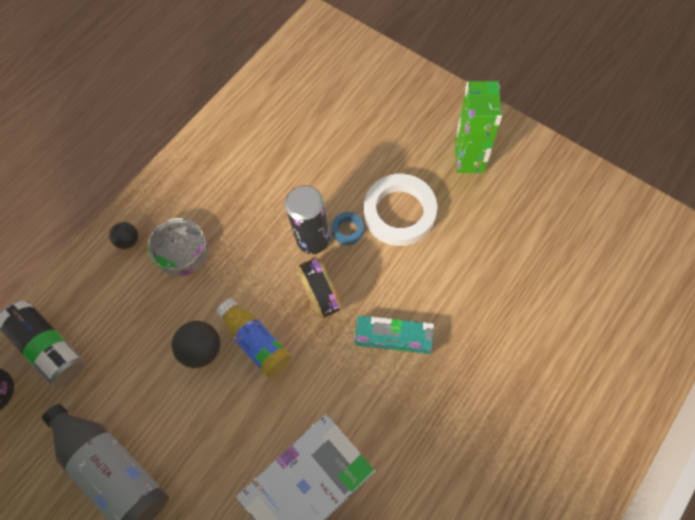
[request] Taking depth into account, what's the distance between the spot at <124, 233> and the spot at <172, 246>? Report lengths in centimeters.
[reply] 7.2
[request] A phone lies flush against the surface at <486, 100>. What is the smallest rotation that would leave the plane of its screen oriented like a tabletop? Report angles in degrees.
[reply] 0
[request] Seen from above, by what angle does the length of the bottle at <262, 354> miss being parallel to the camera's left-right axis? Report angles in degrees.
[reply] 47
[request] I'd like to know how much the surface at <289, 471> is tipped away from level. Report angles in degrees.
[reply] 0
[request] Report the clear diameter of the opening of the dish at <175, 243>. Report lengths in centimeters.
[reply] 8.0
